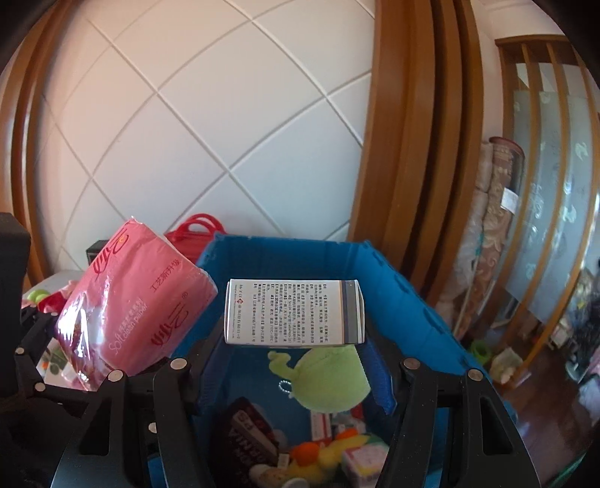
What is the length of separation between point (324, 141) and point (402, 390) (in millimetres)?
786

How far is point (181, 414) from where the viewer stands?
4.7 centimetres

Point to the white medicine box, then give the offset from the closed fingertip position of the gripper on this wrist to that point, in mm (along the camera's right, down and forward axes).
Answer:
[296,311], offset (-1, -14, -34)

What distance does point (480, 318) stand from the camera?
1.029 metres

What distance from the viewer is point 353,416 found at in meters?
0.409

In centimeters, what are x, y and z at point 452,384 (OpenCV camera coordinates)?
(5.7, 4.6, 6.0)

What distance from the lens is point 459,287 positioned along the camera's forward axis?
0.817m

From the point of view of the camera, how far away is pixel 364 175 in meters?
0.670

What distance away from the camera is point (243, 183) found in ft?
2.424

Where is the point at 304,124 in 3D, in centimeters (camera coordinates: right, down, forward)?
(2.9, -44.0, 68.0)

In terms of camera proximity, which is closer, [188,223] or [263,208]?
[188,223]

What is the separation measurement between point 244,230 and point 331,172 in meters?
0.368

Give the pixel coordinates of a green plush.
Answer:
[326, 379]

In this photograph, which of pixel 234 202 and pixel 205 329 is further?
pixel 234 202

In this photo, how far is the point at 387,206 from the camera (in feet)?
2.376

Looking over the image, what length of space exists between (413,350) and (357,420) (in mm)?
214

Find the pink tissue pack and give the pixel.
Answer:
[134,311]

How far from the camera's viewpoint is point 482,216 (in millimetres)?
769

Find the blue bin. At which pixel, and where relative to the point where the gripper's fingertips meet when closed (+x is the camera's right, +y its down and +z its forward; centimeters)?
(394, 285), offset (20.0, 2.2, 31.0)

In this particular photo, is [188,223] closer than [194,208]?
Yes

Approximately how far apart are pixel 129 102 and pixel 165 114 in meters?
0.181
